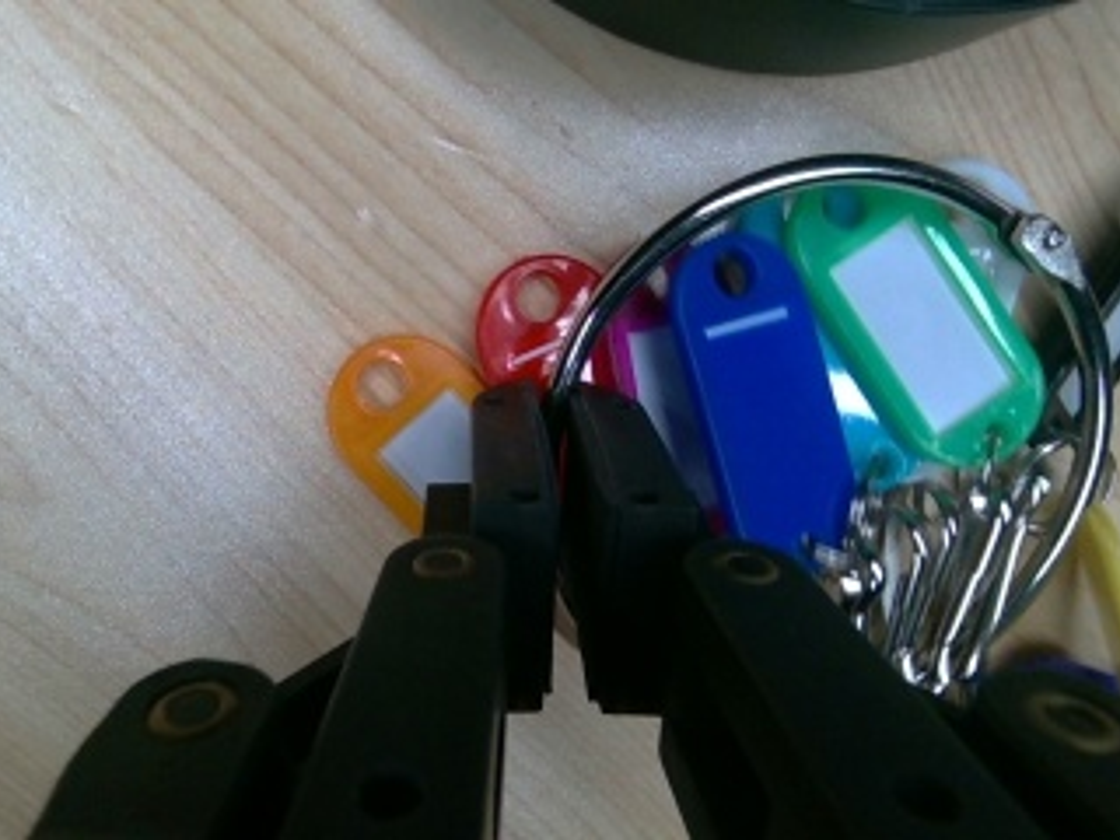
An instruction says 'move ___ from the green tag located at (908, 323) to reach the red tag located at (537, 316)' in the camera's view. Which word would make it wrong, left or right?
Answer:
right
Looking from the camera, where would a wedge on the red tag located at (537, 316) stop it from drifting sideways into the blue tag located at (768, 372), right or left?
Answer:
right
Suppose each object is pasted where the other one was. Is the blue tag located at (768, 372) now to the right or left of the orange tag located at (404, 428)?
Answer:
left
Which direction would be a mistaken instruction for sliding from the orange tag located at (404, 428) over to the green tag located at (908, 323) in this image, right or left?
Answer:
left
